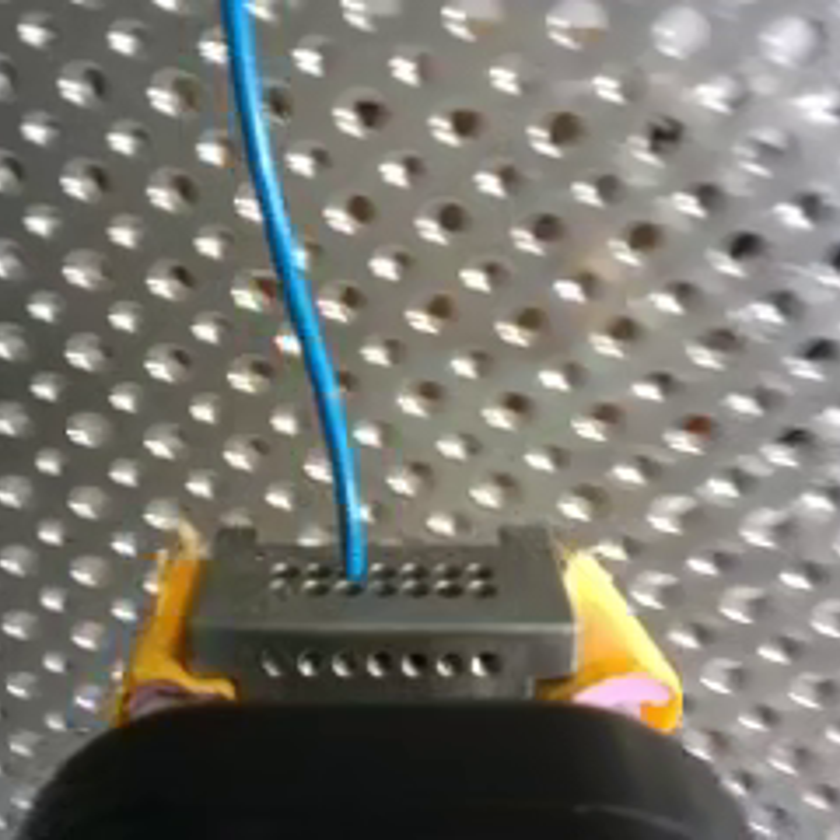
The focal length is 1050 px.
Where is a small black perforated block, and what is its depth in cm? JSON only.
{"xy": [456, 628], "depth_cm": 11.6}
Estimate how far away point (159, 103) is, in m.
0.223
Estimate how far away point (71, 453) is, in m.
0.260
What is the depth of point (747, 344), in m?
0.220
